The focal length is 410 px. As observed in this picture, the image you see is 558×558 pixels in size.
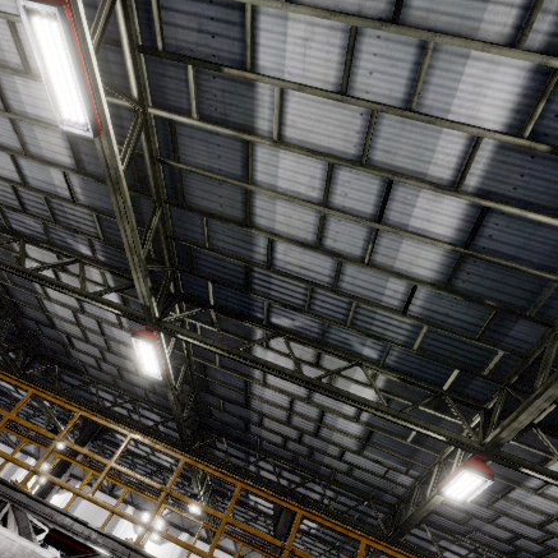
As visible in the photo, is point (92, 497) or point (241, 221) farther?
point (241, 221)

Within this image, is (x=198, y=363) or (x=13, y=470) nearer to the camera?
(x=198, y=363)

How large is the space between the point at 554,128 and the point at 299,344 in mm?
6588

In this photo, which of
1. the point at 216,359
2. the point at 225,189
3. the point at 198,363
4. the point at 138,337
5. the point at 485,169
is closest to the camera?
the point at 485,169

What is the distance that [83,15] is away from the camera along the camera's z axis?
204 inches

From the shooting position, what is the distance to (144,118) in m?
6.92

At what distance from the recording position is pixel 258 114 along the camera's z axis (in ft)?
20.5

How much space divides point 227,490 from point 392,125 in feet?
66.9

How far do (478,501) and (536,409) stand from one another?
23.0 ft

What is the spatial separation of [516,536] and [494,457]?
270 inches

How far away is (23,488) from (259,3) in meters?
7.55

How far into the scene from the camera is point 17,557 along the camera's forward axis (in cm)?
530

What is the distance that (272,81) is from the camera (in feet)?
18.8

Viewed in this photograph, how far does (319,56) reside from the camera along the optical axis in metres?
5.32

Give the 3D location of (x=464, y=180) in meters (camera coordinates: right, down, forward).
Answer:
(2.62, -1.39, 5.58)

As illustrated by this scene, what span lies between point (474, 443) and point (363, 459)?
17.7 ft

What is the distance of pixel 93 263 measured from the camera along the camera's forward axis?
35.6 ft

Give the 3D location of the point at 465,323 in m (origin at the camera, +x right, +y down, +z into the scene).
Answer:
(3.47, 0.82, 7.43)

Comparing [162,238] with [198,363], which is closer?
[162,238]

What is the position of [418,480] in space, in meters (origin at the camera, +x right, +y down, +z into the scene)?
(4.19, 6.02, 12.19)

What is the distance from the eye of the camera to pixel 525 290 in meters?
6.45

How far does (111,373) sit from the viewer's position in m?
16.1

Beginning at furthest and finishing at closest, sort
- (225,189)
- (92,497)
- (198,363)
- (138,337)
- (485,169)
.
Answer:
(198,363) → (138,337) → (225,189) → (92,497) → (485,169)
